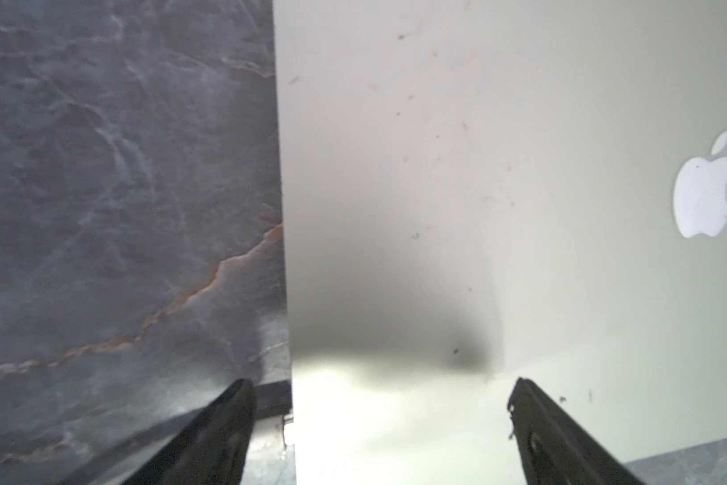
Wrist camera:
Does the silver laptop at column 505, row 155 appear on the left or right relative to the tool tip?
Right.
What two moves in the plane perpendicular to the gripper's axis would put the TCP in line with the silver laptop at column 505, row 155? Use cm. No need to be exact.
Right 4 cm, up 7 cm.
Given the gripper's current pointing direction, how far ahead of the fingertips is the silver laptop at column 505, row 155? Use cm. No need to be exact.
About 4 cm.
